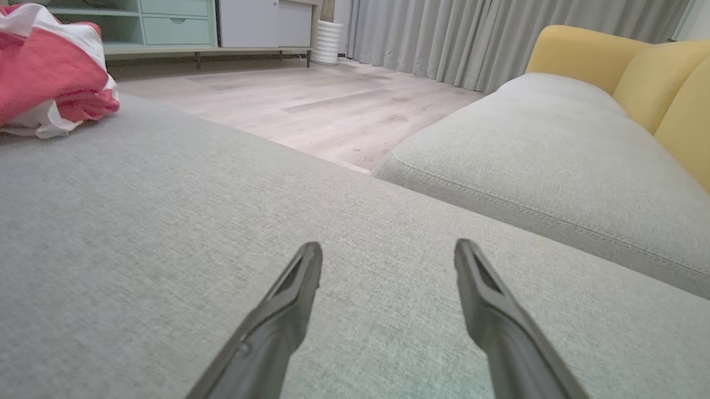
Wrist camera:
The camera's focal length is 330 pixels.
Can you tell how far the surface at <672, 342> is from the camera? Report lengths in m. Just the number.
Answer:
0.17
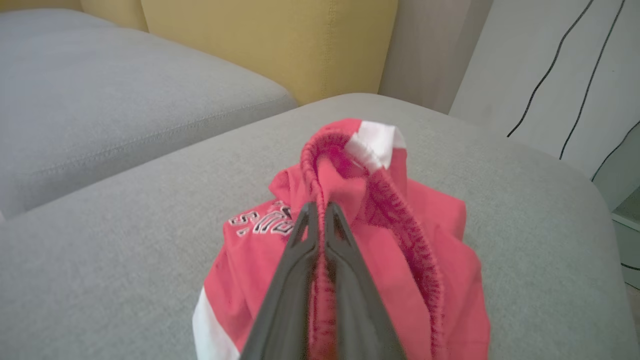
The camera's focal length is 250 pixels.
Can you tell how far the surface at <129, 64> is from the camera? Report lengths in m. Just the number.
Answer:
0.56
